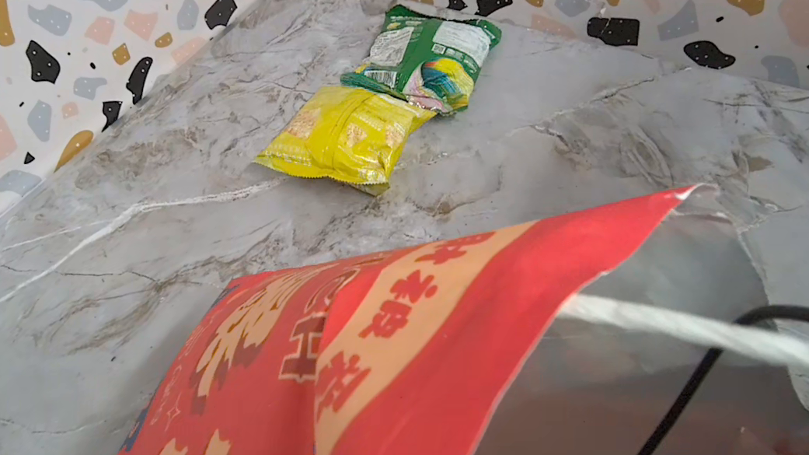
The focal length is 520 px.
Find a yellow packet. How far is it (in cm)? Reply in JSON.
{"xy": [345, 136], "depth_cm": 45.6}
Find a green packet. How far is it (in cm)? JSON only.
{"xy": [423, 65], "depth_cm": 51.6}
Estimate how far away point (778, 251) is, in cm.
39.6
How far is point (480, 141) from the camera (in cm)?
50.2
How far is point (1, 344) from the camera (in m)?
0.426
